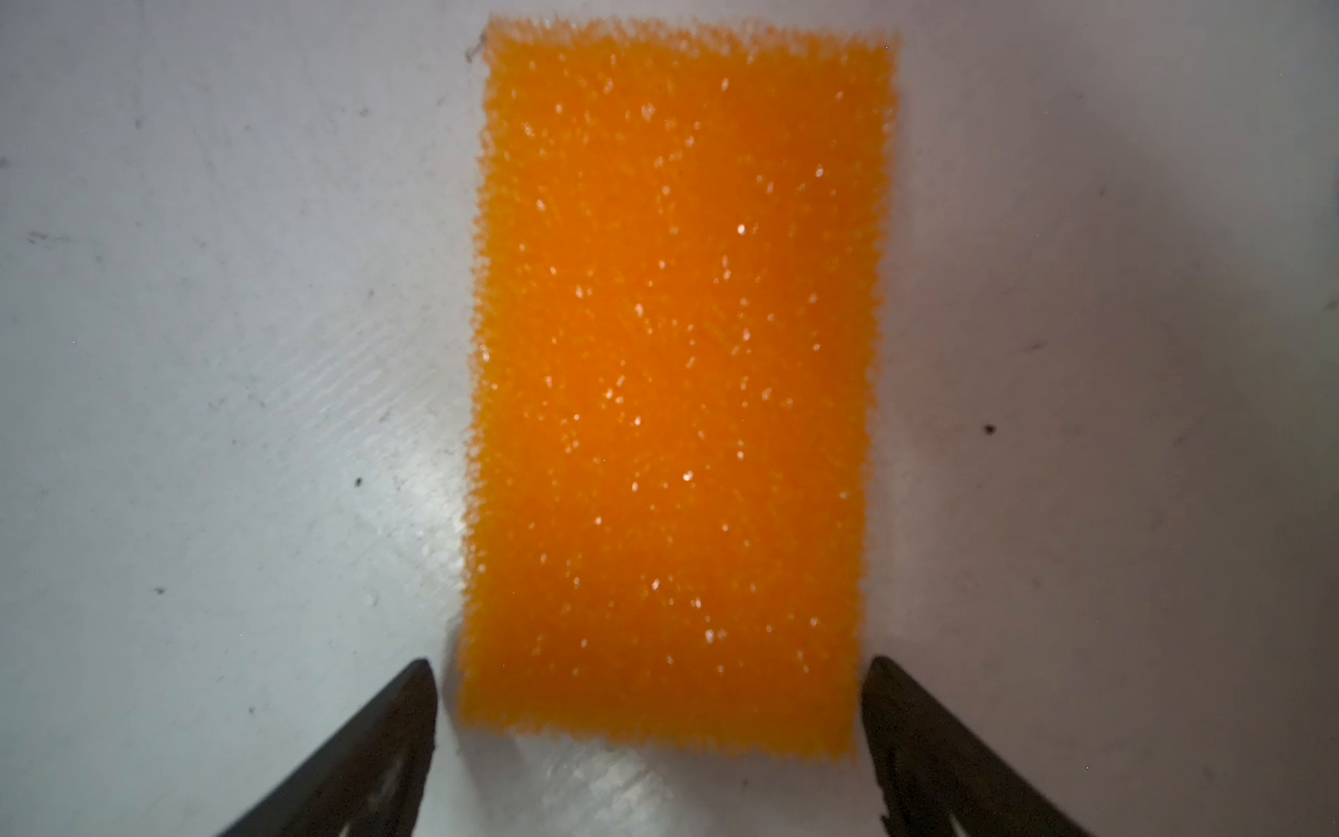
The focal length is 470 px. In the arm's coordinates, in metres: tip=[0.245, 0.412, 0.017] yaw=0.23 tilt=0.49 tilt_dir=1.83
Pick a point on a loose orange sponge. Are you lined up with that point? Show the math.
Loose orange sponge: at (667, 391)
Where the gripper would land: (650, 672)
Error right in the image ≈ 0.003 m
Error up in the image ≈ 0.056 m
Image right, in the arm's axes = (cos(yaw), sin(yaw)) = (cos(0.23), sin(0.23)) = (0.974, 0.228)
Image up, in the arm's axes = (-sin(yaw), cos(yaw)) = (-0.228, 0.974)
Move = error right · image right + error up · image up = 0.003 · (0.974, 0.228) + 0.056 · (-0.228, 0.974) = (-0.010, 0.055) m
Target = tip + move = (0.245, 0.412) + (-0.010, 0.055) = (0.235, 0.467) m
Length of the move = √((-0.010)² + 0.055²) = 0.056 m
Lined up (within 0.02 m)? 0.056 ≥ 0.02, so no
